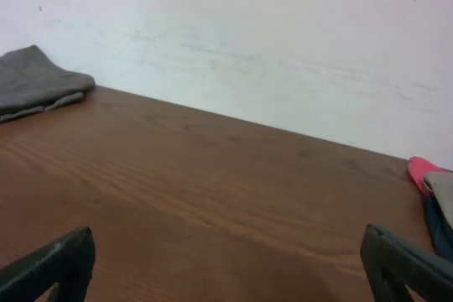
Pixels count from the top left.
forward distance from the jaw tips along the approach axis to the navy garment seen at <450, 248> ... 18.1 centimeters.
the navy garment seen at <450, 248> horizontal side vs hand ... Right.
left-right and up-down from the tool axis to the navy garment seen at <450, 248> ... Right by 27.5 centimeters, down by 17.7 centimeters.
